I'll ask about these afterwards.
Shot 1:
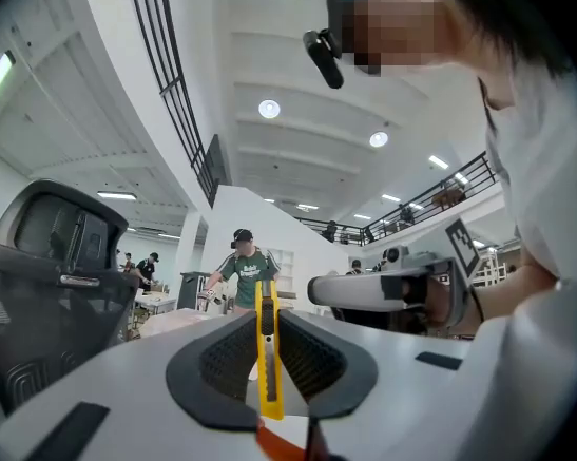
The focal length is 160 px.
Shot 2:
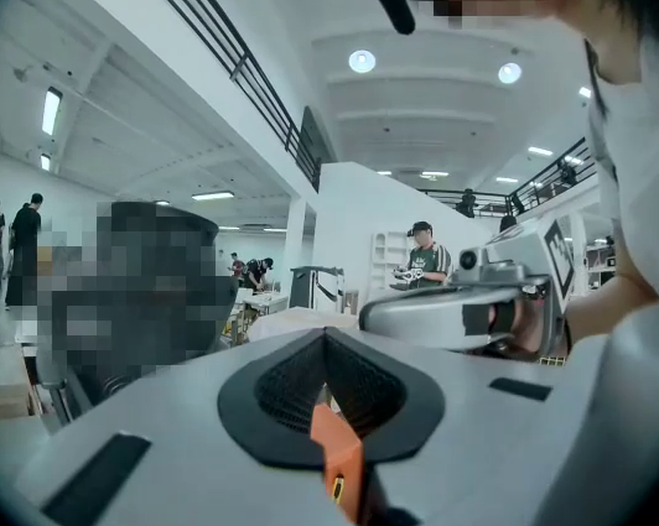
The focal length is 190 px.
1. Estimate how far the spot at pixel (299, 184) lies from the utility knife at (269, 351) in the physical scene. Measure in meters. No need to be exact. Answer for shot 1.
Close to 6.3m.
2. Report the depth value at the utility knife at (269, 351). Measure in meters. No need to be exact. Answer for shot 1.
About 0.1m.
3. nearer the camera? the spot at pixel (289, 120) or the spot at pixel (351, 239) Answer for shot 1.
The spot at pixel (289, 120), it seems.
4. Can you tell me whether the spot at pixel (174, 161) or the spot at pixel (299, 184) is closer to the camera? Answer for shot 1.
The spot at pixel (174, 161), by the look of it.
